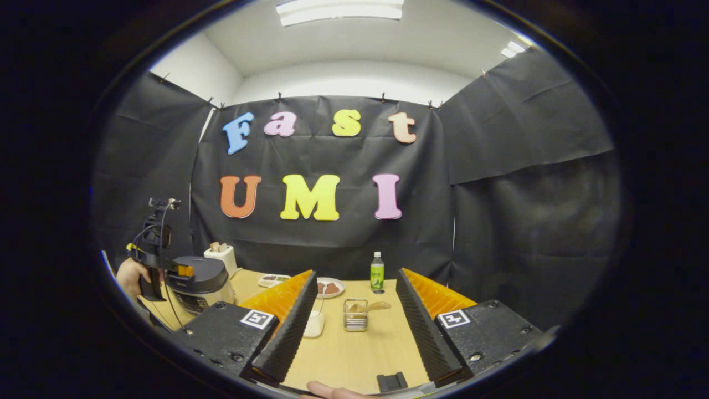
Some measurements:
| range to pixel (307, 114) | 1150mm |
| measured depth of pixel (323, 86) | 1328mm |
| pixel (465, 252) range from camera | 905mm |
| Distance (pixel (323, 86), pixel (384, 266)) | 1793mm |
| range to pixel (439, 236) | 1041mm |
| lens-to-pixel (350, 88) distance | 1301mm |
